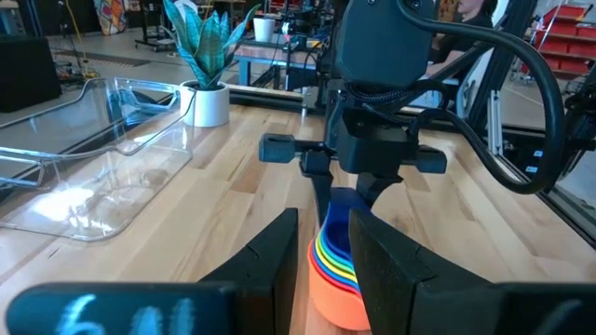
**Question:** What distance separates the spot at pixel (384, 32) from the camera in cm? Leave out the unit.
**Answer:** 18.8

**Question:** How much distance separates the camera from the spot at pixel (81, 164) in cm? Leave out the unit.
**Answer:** 27.3

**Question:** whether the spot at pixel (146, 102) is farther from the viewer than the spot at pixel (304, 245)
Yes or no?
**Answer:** yes

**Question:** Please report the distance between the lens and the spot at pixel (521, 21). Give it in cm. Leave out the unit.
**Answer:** 61.5

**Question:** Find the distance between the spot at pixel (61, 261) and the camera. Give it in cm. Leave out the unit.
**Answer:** 28.8

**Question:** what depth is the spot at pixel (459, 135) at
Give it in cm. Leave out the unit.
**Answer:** 72.9

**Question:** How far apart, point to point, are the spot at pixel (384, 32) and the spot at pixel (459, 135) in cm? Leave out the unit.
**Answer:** 63.6

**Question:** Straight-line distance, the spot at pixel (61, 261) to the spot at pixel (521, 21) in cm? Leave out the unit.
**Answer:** 85.6

